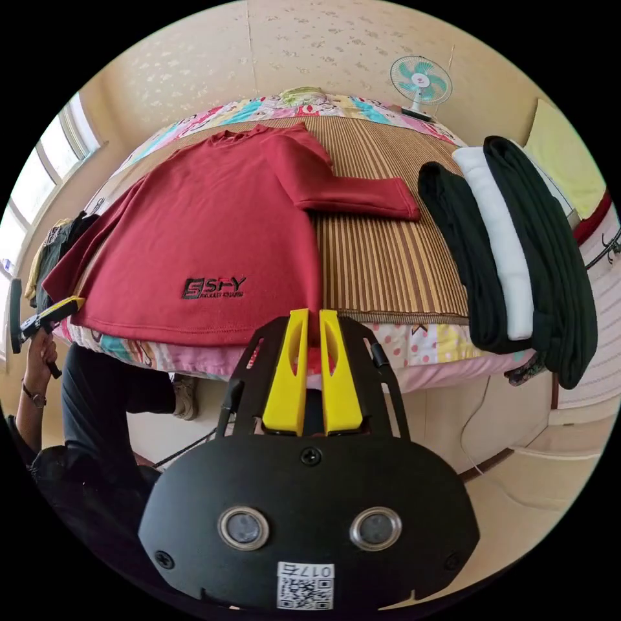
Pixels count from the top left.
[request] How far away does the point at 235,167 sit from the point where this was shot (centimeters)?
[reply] It's roughly 26.9 centimeters from the lens.
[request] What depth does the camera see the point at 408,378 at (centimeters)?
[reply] Roughly 20.0 centimeters.
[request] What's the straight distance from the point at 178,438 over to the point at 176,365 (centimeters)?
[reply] approx 94.6 centimeters
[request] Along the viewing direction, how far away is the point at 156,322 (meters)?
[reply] I'd estimate 0.168 meters.
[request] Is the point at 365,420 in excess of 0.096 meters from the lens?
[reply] no
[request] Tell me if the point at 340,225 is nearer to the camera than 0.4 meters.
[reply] yes
